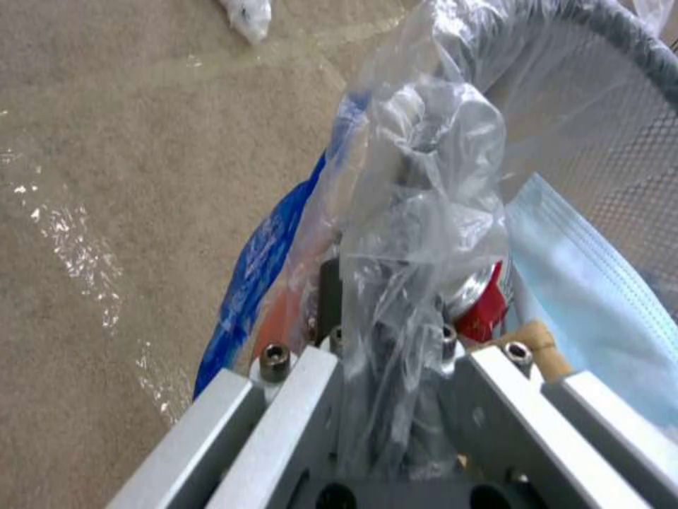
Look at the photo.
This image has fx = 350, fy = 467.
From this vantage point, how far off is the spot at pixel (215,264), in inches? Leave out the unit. 16
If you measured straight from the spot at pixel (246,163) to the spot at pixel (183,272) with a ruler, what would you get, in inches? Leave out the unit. 7
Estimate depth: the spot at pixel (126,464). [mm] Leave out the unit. 290
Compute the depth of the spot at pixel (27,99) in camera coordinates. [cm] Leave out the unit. 39
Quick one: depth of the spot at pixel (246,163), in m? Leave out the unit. 0.51
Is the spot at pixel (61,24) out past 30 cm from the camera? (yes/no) Yes
